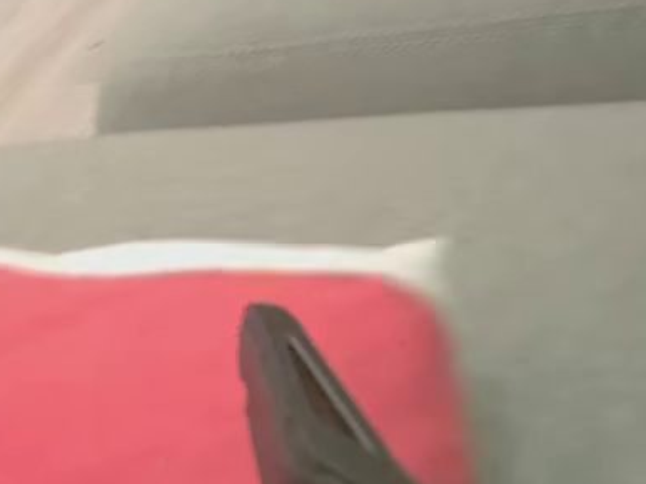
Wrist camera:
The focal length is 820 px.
| pixel (77, 451) camera range | 14.6 centimetres |
| Euclidean pixel (77, 451)–pixel (376, 296) | 6.9 centimetres |
| depth order pixel (267, 134) vs pixel (626, 322) - farther | Pixel (267, 134) |
